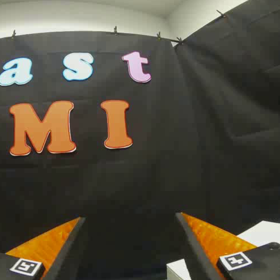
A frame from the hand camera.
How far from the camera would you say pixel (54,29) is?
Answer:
~1.424m
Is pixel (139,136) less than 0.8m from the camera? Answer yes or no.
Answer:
no
